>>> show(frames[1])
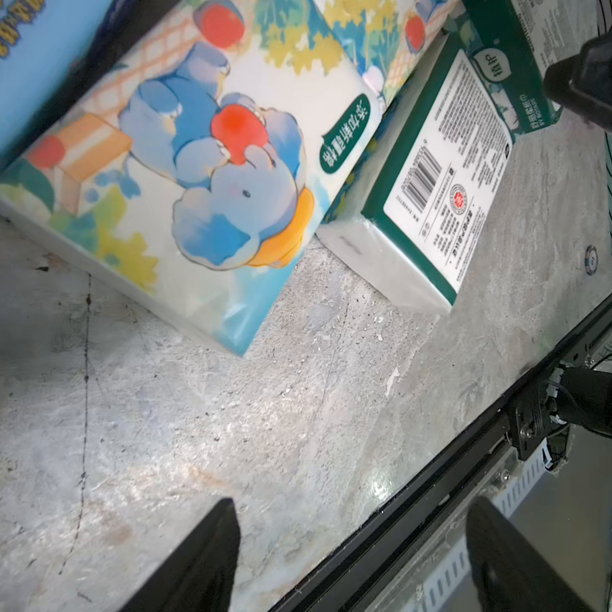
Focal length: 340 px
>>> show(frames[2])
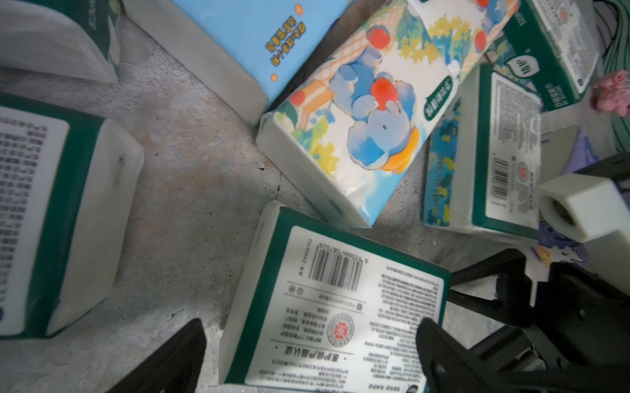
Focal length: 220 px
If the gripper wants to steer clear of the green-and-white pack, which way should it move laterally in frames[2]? Right
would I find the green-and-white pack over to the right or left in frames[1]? Right
